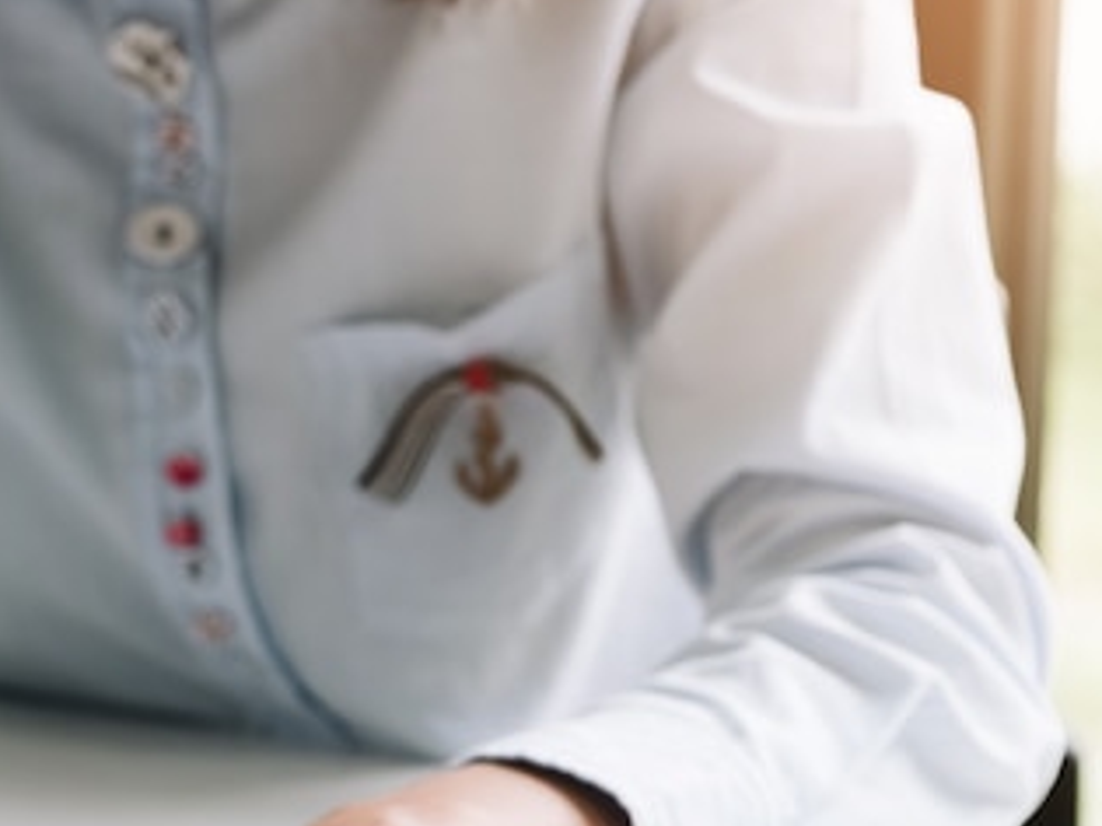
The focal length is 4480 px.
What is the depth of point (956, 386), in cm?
110.1
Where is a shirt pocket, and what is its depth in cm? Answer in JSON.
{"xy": [474, 456], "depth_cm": 119.3}
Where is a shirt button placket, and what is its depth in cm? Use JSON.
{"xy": [173, 264], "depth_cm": 121.4}
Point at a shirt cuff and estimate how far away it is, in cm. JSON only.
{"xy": [673, 824], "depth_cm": 98.4}
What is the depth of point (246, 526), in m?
1.23
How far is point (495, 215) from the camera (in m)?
1.17
